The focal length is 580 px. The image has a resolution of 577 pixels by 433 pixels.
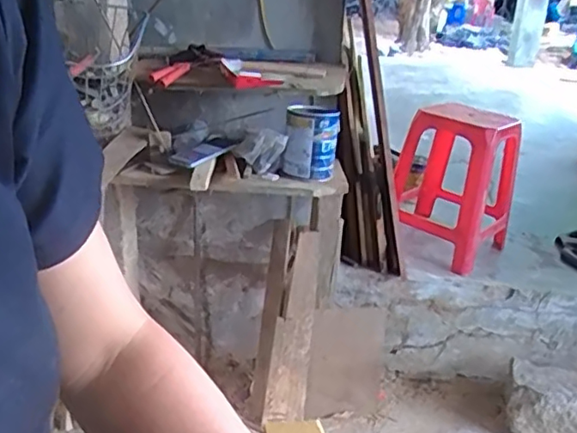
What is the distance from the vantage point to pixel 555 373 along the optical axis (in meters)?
1.71

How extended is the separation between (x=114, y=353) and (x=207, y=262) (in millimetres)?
1459

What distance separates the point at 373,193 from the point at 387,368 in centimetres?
59.2

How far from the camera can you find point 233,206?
1795mm

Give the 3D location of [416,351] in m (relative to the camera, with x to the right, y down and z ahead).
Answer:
(0.402, 0.427, 1.845)

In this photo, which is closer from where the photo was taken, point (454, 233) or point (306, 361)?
point (306, 361)

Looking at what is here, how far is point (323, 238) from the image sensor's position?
1.56 meters

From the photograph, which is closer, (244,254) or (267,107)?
(267,107)

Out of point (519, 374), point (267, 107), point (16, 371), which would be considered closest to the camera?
point (16, 371)

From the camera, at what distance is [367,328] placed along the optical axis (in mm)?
1686

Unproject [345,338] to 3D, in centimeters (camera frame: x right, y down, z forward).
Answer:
(16.1, 34.4, 164.7)

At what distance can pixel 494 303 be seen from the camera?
1.77 m

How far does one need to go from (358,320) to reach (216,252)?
0.48 m

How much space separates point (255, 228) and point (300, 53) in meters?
0.55

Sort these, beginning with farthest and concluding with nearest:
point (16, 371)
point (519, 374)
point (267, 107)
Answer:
1. point (519, 374)
2. point (267, 107)
3. point (16, 371)

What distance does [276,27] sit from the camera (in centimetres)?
151.3

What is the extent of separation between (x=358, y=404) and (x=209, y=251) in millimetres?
632

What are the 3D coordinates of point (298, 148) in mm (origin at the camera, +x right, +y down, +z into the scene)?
(23, -161, 1383)

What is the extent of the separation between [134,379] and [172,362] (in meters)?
0.02

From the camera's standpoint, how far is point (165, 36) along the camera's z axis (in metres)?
1.54

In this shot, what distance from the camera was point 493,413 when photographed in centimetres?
174.5

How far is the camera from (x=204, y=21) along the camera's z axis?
5.042 ft
